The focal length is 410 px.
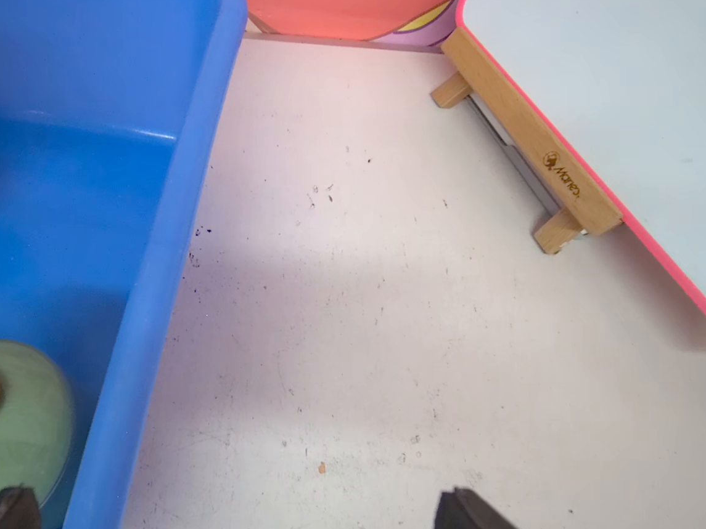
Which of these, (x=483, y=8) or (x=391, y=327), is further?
(x=483, y=8)

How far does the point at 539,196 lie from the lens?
41.0 centimetres

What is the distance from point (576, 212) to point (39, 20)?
406mm

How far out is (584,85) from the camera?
0.355m

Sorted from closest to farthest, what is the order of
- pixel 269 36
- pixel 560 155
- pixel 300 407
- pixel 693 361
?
pixel 300 407 < pixel 560 155 < pixel 693 361 < pixel 269 36

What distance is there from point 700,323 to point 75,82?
518 millimetres

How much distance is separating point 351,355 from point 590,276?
0.686ft

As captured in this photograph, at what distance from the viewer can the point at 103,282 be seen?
0.869 feet

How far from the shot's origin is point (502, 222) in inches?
15.39

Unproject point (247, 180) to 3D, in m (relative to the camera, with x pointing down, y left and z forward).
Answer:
(-0.066, 0.090, 0.342)

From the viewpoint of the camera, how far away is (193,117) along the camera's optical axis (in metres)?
0.195

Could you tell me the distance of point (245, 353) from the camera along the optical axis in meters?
0.275

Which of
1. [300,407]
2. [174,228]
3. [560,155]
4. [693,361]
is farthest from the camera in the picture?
[693,361]

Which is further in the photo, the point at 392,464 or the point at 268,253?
the point at 268,253

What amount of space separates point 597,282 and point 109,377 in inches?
14.65

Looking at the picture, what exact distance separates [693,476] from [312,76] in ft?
1.333

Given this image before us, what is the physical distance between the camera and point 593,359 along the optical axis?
35.2 centimetres

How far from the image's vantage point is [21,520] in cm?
7.2

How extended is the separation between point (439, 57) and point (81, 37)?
0.350 m

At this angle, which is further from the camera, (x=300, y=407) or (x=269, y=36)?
(x=269, y=36)

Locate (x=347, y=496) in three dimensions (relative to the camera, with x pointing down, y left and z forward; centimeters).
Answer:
(13.1, 0.5, 25.5)

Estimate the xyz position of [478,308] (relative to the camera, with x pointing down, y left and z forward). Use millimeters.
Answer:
(31, -88, 345)

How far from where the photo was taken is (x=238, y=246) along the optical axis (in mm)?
311
